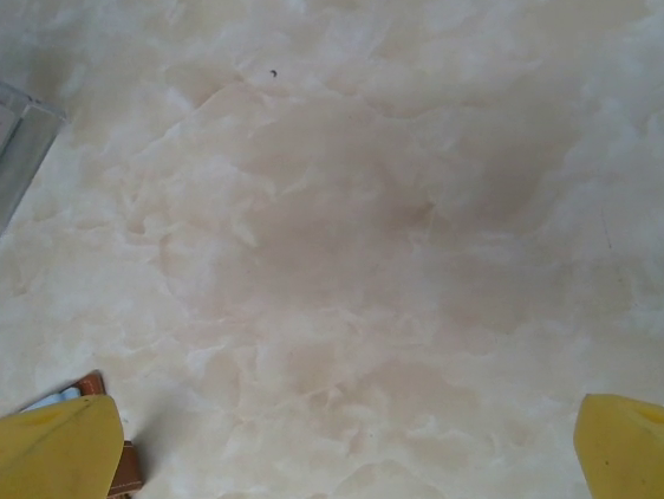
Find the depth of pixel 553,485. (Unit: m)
approximately 0.163 m
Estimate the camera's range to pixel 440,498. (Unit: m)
approximately 0.175 m
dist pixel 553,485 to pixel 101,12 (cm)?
approximately 36.2 cm
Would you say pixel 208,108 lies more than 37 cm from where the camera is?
no
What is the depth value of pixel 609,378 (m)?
approximately 0.163 m
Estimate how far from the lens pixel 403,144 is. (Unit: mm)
approximately 211 mm
